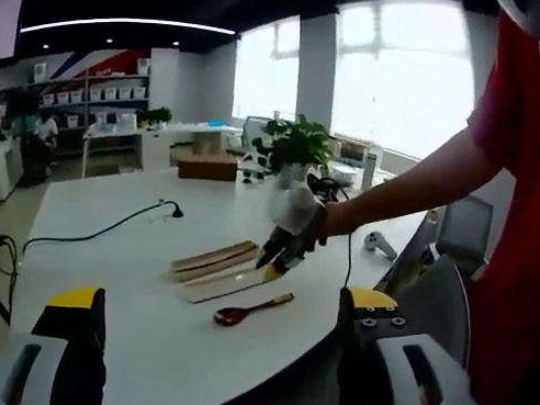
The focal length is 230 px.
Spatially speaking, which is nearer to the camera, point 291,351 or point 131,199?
point 291,351

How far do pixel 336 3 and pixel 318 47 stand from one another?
30.59 inches

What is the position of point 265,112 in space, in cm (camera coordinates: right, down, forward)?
(-5.9, -164.6, 405.3)

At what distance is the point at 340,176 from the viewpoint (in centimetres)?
127.3

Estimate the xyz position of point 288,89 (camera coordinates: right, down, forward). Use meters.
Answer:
(0.353, -1.860, 3.542)

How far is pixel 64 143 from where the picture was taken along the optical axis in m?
3.74

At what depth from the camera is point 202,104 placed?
5.74m

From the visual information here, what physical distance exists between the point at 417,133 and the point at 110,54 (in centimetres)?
656.1

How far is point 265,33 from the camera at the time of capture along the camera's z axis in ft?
11.98

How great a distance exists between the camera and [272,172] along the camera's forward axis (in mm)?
1167

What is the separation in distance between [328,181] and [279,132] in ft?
1.21

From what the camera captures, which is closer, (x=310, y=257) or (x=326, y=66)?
(x=310, y=257)

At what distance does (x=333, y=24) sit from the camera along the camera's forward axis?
2.46 meters

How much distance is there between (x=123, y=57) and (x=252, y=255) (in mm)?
6308

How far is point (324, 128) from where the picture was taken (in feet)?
3.75

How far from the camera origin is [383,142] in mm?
2477

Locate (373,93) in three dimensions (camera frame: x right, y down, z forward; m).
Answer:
(1.322, -1.271, 2.416)

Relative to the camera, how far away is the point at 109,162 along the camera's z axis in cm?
353.8

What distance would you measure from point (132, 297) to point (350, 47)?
333.4cm

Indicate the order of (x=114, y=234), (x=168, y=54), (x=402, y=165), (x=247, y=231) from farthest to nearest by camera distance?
(x=168, y=54) → (x=402, y=165) → (x=247, y=231) → (x=114, y=234)

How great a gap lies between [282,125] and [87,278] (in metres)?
1.07

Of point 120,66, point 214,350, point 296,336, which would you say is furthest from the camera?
point 120,66

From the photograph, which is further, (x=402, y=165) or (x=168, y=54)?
(x=168, y=54)
